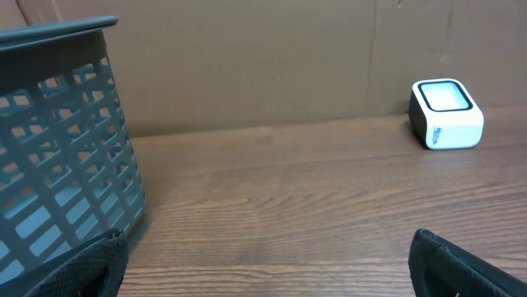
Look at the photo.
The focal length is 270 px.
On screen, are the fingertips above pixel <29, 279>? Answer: yes
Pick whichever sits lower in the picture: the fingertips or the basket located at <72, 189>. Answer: the fingertips
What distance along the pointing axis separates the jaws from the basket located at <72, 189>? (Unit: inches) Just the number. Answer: 5.8
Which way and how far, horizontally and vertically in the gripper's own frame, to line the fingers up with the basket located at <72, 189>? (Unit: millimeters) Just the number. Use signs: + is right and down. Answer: [-192, 80]
